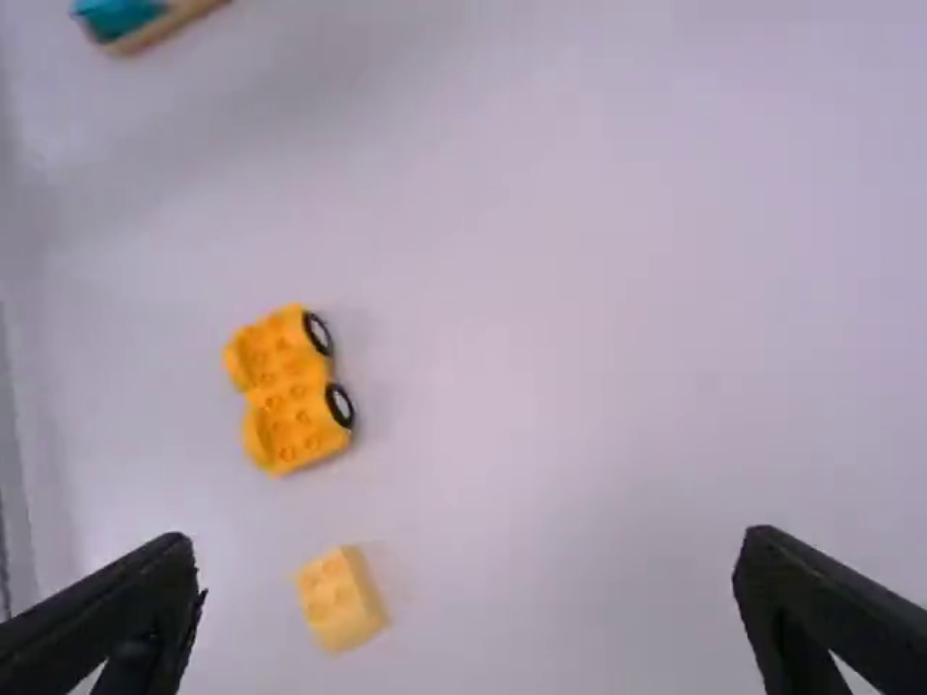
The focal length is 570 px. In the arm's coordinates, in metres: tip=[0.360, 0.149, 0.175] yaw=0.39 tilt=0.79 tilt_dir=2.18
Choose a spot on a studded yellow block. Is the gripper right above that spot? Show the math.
Studded yellow block: at (339, 600)
Where the gripper would land: (559, 545)
Gap right in the image: about -0.111 m
Gap up in the image: about -0.027 m
Image right, in the arm's axes = (cos(yaw), sin(yaw)) = (cos(0.39), sin(0.39)) = (0.925, 0.380)
Image up, in the arm's axes = (-sin(yaw), cos(yaw)) = (-0.380, 0.925)
Move = gap right * image right + gap up * image up = -0.111 * (0.925, 0.380) + (-0.027) * (-0.380, 0.925) = (-0.092, -0.067) m
Goal = tip + move = (0.360, 0.149) + (-0.092, -0.067) = (0.268, 0.082) m
Distance to move = sqrt((-0.092)^2 + (-0.067)^2) = 0.114 m
Lined up (within 0.02 m)? 0.114 >= 0.02, so no
